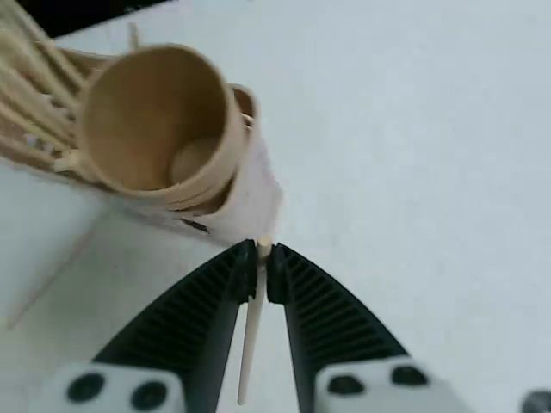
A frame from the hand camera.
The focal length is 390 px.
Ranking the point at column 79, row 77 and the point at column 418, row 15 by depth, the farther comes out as the point at column 418, row 15.
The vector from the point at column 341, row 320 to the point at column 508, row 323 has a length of 28 cm.
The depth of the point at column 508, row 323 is 31 cm.
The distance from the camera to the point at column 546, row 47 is 35 cm.
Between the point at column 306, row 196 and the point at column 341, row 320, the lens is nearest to the point at column 341, row 320.
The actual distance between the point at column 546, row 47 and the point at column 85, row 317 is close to 47 cm.
